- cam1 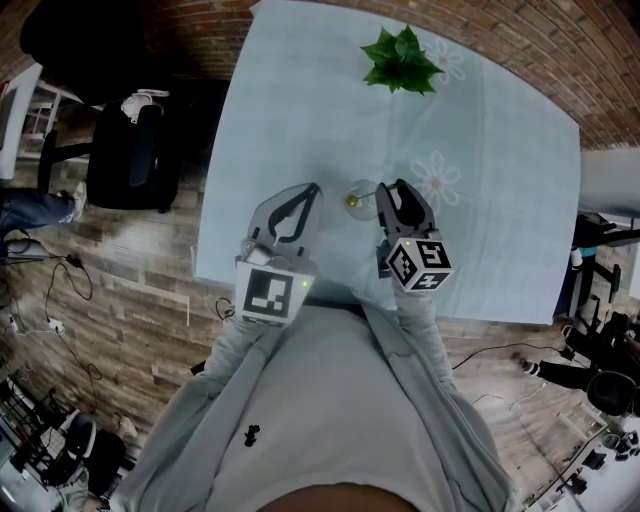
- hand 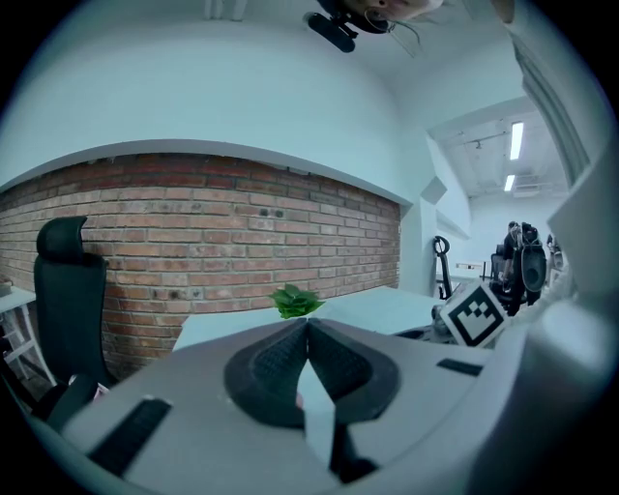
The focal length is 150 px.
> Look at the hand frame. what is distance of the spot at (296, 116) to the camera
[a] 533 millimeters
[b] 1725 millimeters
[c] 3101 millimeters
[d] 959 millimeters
[a] 533 millimeters
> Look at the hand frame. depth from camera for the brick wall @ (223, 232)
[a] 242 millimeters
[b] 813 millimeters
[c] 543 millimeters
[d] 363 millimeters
[c] 543 millimeters
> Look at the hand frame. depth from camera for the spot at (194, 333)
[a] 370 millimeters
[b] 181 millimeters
[a] 370 millimeters
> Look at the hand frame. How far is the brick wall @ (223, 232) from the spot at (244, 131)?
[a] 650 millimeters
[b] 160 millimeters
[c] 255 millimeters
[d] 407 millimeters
[d] 407 millimeters
